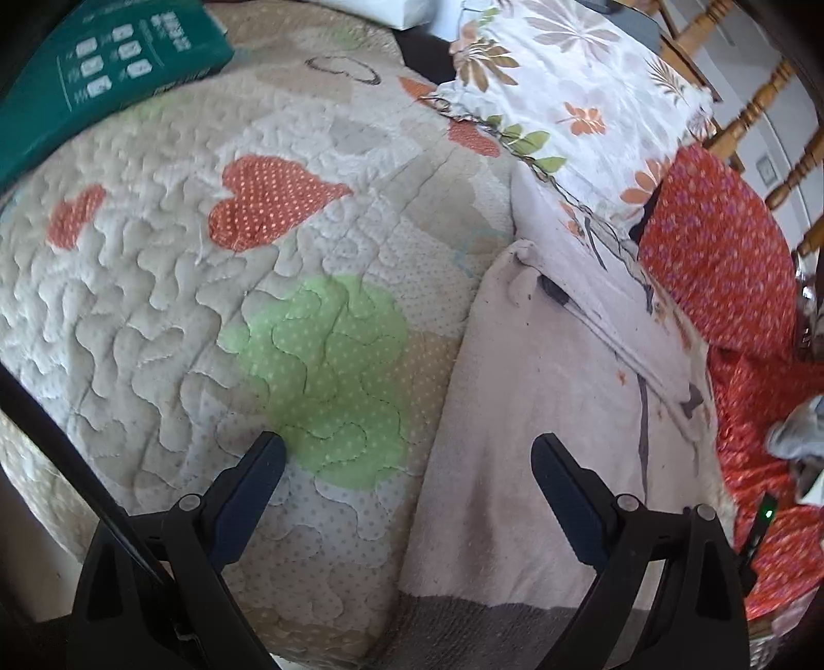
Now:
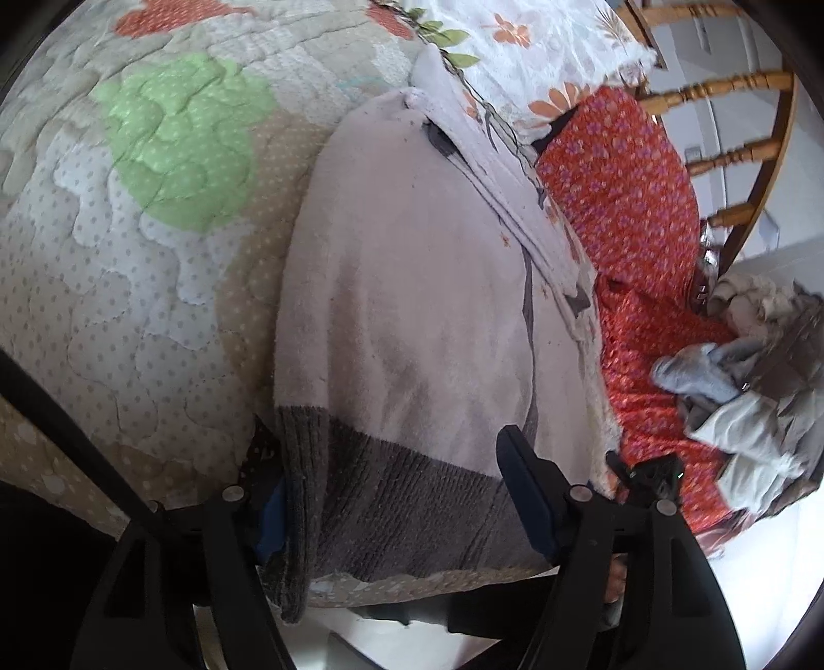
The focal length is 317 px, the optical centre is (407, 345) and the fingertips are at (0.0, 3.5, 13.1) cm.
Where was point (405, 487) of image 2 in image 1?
[523, 630]
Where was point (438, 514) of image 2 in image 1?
[547, 642]
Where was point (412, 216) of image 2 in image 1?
[541, 405]
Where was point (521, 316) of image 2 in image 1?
[637, 457]
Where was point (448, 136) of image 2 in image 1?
[562, 289]
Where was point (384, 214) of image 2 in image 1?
[518, 417]
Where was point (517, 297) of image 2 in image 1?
[635, 437]
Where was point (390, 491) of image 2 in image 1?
[511, 634]
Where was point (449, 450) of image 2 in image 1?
[563, 597]
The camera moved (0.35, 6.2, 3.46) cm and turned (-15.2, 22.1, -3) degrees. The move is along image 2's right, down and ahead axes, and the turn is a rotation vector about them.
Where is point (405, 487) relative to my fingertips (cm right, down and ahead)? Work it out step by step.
Same point in image 1: (523, 630)
Lens distortion: too large to triangulate
Estimated depth ≈ 13.5 cm
Right of the camera ≈ -0.1 cm
Down from the camera ≈ 6.5 cm
From the fingertips = (right, down, depth) − fingertips = (-0.1, 6.5, 13.5) − (0.0, 3.5, 13.1) = (-0.1, 3.0, 0.4) cm
Between the fingers? no
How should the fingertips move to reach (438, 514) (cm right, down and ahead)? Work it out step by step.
Same point in image 1: (547, 642)
Lens distortion: too large to triangulate
Estimated depth ≈ 15.3 cm
Right of the camera ≈ 1.6 cm
Down from the camera ≈ 9.1 cm
From the fingertips = (right, down, depth) − fingertips = (1.6, 9.1, 15.3) − (0.0, 3.5, 13.1) = (1.6, 5.6, 2.2) cm
Between the fingers? no
